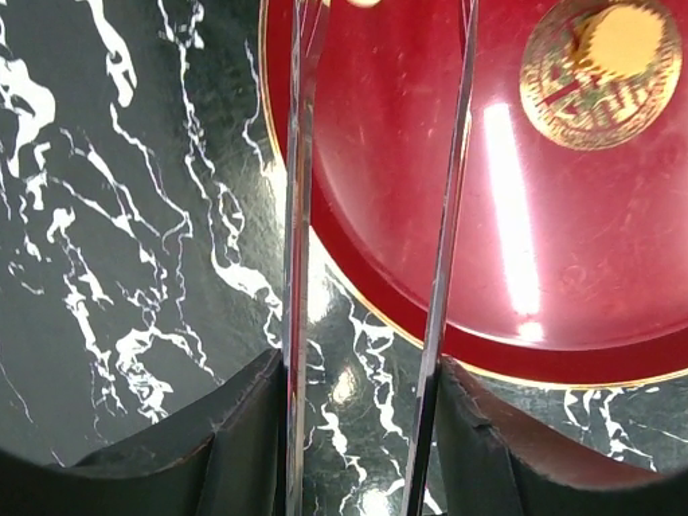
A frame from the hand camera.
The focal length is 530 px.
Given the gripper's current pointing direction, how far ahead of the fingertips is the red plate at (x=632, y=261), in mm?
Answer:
106 millimetres
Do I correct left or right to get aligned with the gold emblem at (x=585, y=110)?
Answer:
Right
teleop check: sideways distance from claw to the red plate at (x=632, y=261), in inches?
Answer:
Right by 5.4 inches
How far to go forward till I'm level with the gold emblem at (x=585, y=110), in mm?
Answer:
143 millimetres
